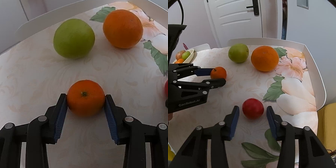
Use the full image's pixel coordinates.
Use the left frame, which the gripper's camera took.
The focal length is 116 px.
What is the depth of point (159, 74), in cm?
13.9
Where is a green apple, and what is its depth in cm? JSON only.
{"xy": [73, 38], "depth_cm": 13.2}
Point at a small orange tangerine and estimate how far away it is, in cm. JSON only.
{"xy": [85, 97], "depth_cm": 10.1}
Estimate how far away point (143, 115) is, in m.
0.11
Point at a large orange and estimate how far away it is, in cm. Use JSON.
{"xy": [122, 28], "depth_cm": 13.6}
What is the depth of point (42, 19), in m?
0.18
